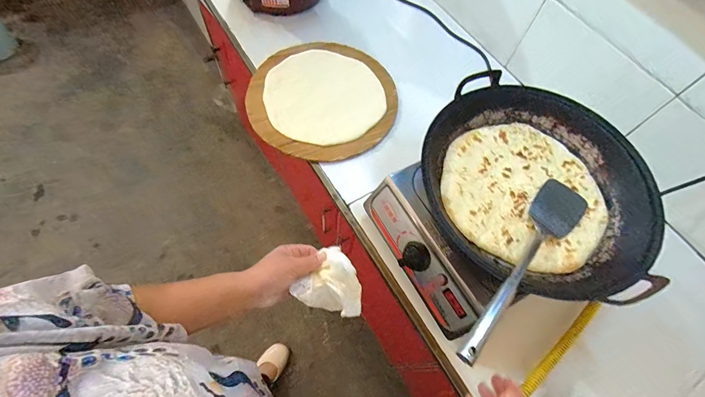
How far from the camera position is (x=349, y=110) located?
2.643 feet

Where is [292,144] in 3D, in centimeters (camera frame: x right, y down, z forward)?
(-13.6, -12.1, 76.6)

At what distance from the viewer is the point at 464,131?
2.070 feet

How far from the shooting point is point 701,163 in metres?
0.63

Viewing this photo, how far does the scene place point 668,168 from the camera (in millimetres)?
673

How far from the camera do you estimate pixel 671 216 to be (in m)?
0.70

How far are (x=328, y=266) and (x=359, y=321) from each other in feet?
3.01

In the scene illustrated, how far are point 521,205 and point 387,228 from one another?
8.89 inches

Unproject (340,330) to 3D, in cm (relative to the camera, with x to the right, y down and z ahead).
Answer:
(-4.7, 50.6, 131.0)

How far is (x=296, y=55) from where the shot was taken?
88.2 cm

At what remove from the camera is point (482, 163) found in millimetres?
590

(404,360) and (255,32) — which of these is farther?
(404,360)

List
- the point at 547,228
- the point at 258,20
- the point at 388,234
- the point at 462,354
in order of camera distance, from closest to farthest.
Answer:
the point at 462,354
the point at 547,228
the point at 388,234
the point at 258,20

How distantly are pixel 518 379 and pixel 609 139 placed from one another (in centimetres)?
43.9

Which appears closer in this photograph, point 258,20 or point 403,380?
point 258,20

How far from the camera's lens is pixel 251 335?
4.126 ft

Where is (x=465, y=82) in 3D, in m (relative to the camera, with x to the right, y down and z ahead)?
(0.196, -0.202, 0.592)

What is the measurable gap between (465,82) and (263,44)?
703 mm

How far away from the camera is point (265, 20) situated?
39.60 inches

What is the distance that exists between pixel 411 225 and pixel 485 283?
152 mm

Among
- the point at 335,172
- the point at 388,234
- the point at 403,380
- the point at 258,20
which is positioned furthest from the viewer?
the point at 403,380

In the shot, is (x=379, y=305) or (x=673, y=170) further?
(x=379, y=305)

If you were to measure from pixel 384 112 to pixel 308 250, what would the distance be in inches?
17.30
